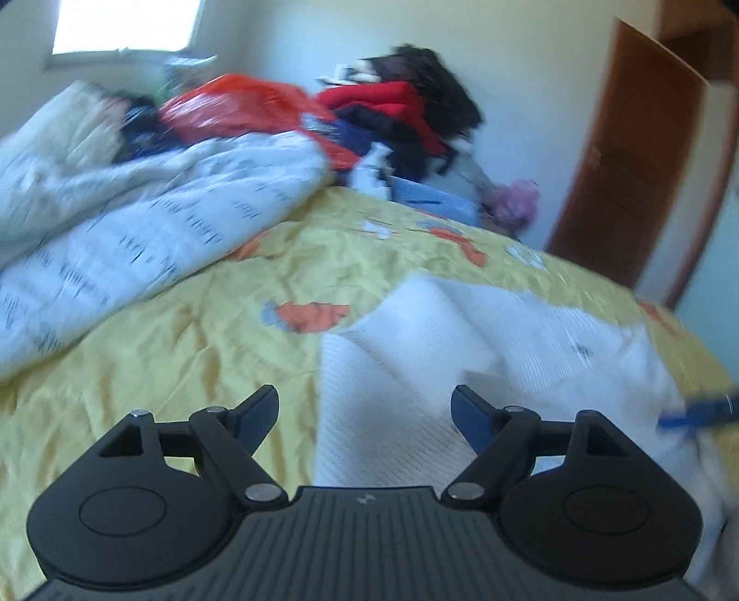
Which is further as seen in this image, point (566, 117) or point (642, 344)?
point (566, 117)

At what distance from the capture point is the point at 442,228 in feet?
2.146

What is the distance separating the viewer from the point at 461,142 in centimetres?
171.7

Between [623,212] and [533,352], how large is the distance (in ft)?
7.832

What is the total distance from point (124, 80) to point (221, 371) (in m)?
2.007

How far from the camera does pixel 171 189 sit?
375mm

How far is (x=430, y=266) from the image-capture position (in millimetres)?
476

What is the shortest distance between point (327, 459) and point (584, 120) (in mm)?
2532

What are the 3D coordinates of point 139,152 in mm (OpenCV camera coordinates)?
(-447, -308, 526)

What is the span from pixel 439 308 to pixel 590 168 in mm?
2316

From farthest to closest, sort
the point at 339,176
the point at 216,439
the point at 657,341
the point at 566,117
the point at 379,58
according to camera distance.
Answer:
the point at 566,117, the point at 379,58, the point at 339,176, the point at 657,341, the point at 216,439

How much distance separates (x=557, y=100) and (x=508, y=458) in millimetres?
2493

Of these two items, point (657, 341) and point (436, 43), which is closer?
point (657, 341)

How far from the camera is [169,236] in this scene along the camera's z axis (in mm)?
298

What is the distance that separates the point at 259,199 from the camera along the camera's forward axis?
1.338ft

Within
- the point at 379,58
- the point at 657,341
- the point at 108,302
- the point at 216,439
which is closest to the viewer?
the point at 216,439

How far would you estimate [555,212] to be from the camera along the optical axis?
2094 mm

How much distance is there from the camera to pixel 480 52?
66.75 inches

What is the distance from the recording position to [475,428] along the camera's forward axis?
0.115 meters

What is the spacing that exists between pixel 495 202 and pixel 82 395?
7.016ft

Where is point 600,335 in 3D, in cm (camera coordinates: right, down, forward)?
(35.2, 4.1, 43.0)

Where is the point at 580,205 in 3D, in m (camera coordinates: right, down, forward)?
(1.491, -0.712, 1.982)
